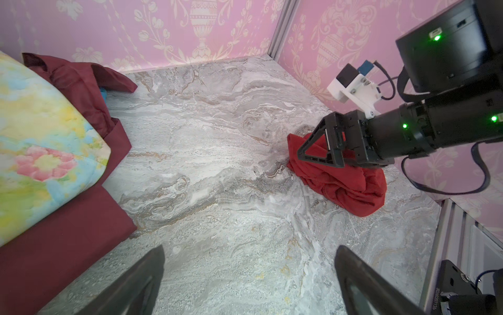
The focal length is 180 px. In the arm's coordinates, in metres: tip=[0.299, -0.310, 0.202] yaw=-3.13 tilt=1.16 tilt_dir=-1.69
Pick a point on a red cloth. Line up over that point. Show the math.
Red cloth: pixel (353, 186)
Where the gripper would land: (208, 288)
Error right in the picture ~ 0.233 m
Error up in the picture ~ 0.137 m
Picture right, in the arm's axes = (cos(yaw), sin(yaw)) = (cos(-3.13), sin(-3.13)) = (-1.000, -0.012)
Picture up, in the arm's axes = (-sin(yaw), cos(yaw)) = (0.012, -1.000)
Move = error right * picture right + error up * picture up = 0.233 * (-1.000, -0.012) + 0.137 * (0.012, -1.000) = (-0.231, -0.140) m
Target = tip + move = (0.299, -0.310) + (-0.231, -0.140) = (0.068, -0.450) m
Length of the move = sqrt((-0.231)**2 + (-0.140)**2) = 0.270 m
Lined up to begin with (within 0.02 m)? 0.270 >= 0.02, so no
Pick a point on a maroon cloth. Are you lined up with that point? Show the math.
Maroon cloth: pixel (77, 79)
Where the gripper would land: (208, 288)
Error right in the picture ~ -0.232 m
Error up in the picture ~ 0.230 m
Picture right, in the arm's axes = (cos(yaw), sin(yaw)) = (cos(-3.13), sin(-3.13)) = (-1.000, -0.012)
Picture up, in the arm's axes = (-sin(yaw), cos(yaw)) = (0.012, -1.000)
Move = error right * picture right + error up * picture up = -0.232 * (-1.000, -0.012) + 0.230 * (0.012, -1.000) = (0.235, -0.227) m
Target = tip + move = (0.299, -0.310) + (0.235, -0.227) = (0.534, -0.537) m
Length of the move = sqrt(0.235**2 + (-0.227)**2) = 0.327 m
Lined up (within 0.02 m)? 0.327 >= 0.02, so no
